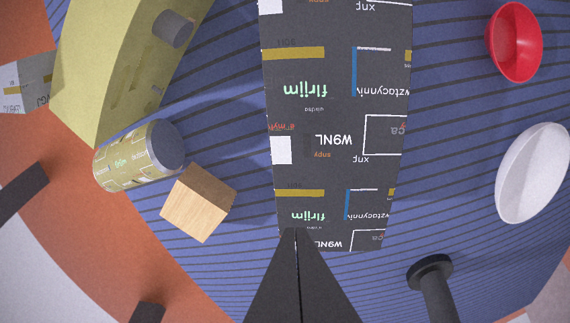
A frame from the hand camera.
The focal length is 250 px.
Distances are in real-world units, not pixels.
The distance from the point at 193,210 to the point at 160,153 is 3.3 inches.
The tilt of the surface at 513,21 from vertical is 30°.
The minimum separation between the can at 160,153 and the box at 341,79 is 4.6 inches.
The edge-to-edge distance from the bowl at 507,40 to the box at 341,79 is 4.3 inches.
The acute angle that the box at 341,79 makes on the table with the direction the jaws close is 87°.
